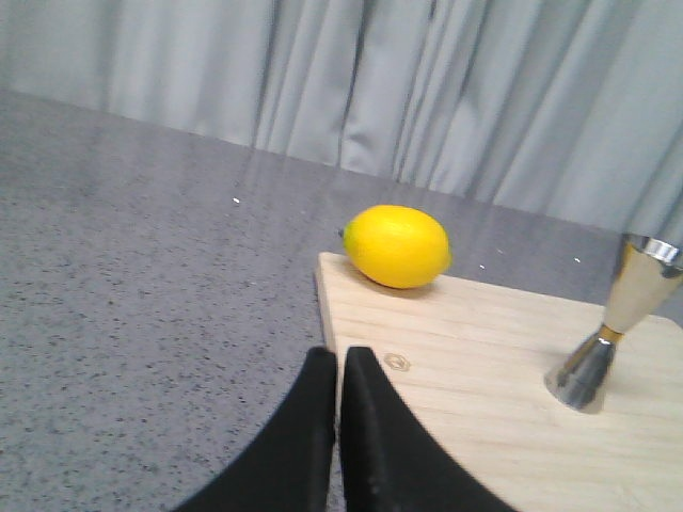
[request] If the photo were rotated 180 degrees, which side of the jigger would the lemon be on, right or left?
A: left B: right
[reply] B
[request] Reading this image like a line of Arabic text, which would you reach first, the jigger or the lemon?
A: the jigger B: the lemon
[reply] A
